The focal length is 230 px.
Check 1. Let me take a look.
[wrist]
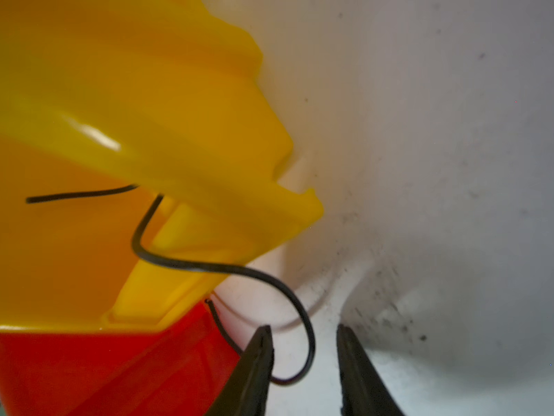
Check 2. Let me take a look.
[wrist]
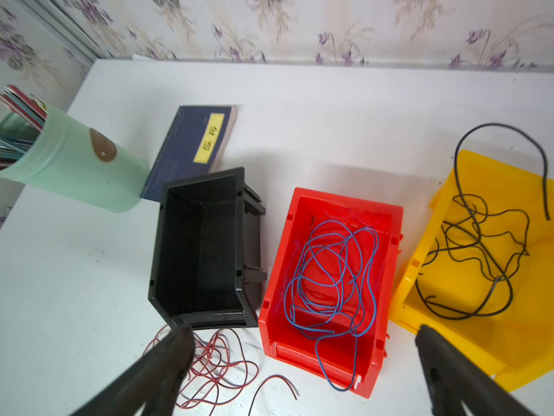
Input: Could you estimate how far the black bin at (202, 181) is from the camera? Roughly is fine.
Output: The black bin at (202, 181) sits about 0.31 meters away.
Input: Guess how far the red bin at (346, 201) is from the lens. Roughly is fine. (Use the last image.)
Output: 0.24 meters, roughly.
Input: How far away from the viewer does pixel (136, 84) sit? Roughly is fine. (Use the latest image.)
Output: Looks like 0.55 meters.
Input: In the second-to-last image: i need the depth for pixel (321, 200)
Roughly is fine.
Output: Looks like 0.09 meters.
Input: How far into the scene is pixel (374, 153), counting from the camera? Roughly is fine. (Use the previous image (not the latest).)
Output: Around 0.07 meters.
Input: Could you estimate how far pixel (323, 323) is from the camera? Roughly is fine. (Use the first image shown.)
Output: I'd estimate 0.10 meters.
